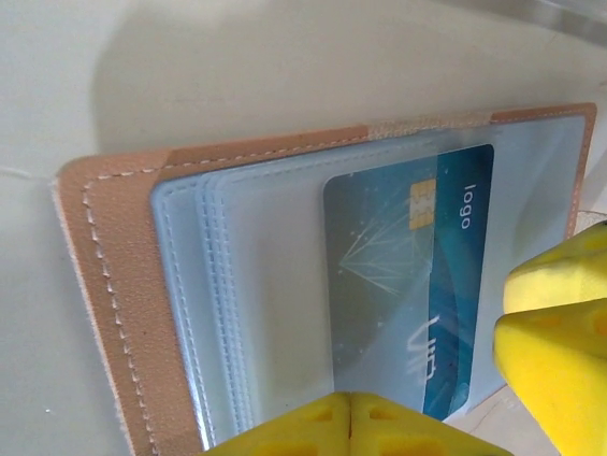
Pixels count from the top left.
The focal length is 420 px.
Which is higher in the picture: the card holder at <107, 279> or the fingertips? The card holder at <107, 279> is higher in the picture.
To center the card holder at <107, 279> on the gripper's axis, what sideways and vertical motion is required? The offset is 38 millimetres left and 41 millimetres up.
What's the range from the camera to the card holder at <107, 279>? Maybe 65 millimetres.
